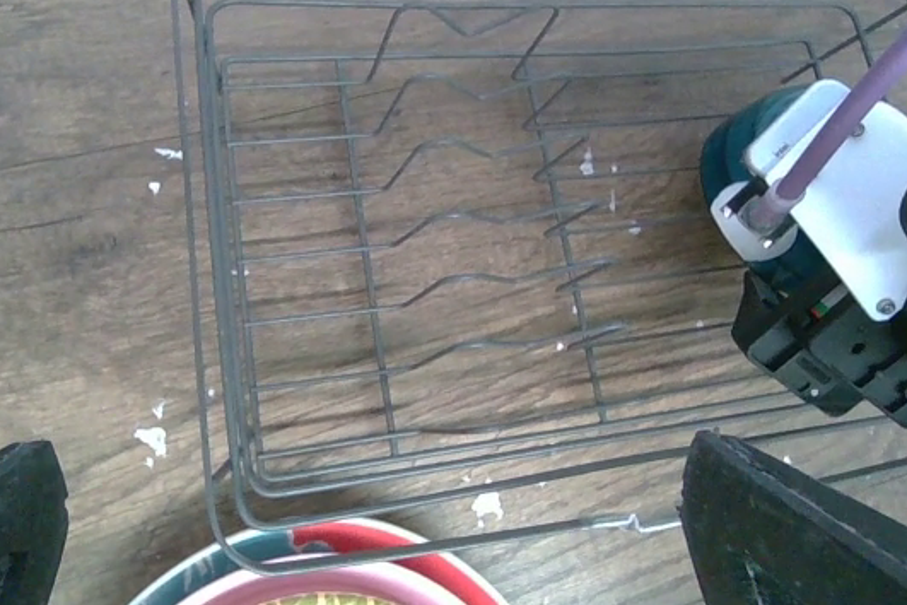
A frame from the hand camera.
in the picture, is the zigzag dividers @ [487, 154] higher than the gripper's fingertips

yes

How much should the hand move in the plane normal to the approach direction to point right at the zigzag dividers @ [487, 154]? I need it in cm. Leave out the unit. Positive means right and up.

6.6, -4.6

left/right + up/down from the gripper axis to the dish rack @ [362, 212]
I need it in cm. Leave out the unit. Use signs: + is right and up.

-0.4, -6.7

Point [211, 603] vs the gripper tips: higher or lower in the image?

lower

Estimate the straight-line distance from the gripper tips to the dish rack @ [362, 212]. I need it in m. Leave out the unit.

0.263

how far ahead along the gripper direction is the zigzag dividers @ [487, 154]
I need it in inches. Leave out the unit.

11.4

